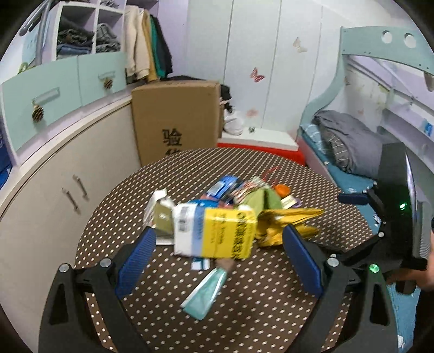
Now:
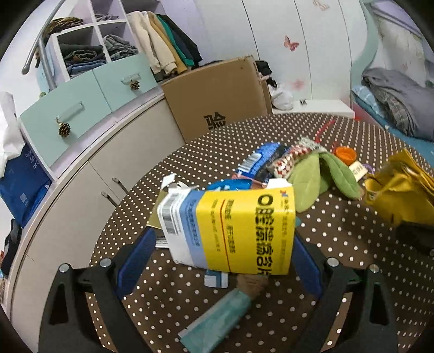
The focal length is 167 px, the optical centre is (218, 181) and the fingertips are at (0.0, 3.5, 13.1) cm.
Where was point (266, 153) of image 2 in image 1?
[227, 183]
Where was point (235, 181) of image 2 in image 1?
[207, 201]
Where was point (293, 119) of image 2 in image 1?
[246, 155]
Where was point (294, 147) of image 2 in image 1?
[249, 182]
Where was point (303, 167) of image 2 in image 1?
[254, 196]
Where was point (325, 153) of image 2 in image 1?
[268, 189]
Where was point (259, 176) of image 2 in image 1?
[222, 199]
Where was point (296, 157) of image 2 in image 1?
[249, 190]
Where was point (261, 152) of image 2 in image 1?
[224, 182]
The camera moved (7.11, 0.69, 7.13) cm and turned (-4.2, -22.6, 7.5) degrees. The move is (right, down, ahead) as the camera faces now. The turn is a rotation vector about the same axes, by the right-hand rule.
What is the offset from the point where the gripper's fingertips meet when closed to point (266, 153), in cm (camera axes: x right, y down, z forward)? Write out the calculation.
Match in image 1: (227, 183)
Lens distortion: small
Without the rotation = (227, 183) rotated by (4.2, 22.6, -7.5) degrees = (298, 164)
Shift in x = 298 − 266 = 32 px
Pixels from centre = 298 − 218 = 80 px
Depth = (focal length × move right − pixels from centre × move ahead) ÷ shift = (167 × 7.11 − 80 × 7.13) ÷ 32 = (1187.37 − 570.4) ÷ 32 = 616.97 ÷ 32 = 19.3 cm
Right of the camera ≈ 5.8 cm
Down from the camera ≈ -3.4 cm
Offset = (right, down, depth) − fingertips = (5.8, -3.4, 19.3) − (0.0, 3.5, 13.1) = (5.8, -6.9, 6.2) cm
If I closed now, would that point be between the fingertips? no
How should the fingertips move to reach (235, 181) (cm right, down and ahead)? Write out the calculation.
Match in image 1: (207, 201)
Lens distortion: small
Without the rotation = (207, 201) rotated by (4.2, 22.6, -7.5) degrees = (277, 186)
Shift in x = 277 − 235 = 42 px
Pixels from centre = 277 − 218 = 59 px
Depth = (focal length × move right − pixels from centre × move ahead) ÷ shift = (167 × 7.11 − 59 × 7.13) ÷ 42 = (1187.37 − 420.67) ÷ 42 = 766.7 ÷ 42 = 18.3 cm
Right of the camera = (x − centre x) × depth ÷ focal length = (235 − 218) × 18.3 ÷ 167 = 1.9 cm
Down from the camera = (y − centre y) × depth ÷ focal length = (181 − 181) × 18.3 ÷ 167 = 0.0 cm
Offset = (right, down, depth) − fingertips = (1.9, 0.0, 18.3) − (0.0, 3.5, 13.1) = (1.9, -3.5, 5.2) cm
If I closed now, would that point be between the fingertips? no
